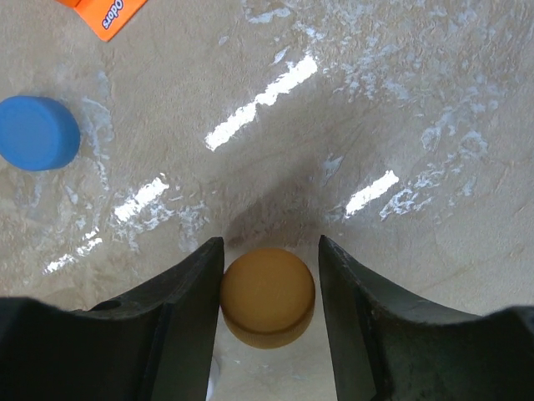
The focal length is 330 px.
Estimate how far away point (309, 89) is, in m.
0.140
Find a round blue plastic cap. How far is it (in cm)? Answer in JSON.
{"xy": [37, 131], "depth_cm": 13.8}
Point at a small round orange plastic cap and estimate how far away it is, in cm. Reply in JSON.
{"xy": [267, 296], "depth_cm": 12.7}
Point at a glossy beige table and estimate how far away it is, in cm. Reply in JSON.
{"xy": [400, 100], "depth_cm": 14.0}
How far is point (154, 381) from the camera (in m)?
0.066
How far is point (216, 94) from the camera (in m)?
0.143
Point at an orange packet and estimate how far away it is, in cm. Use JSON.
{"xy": [105, 16], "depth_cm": 13.5}
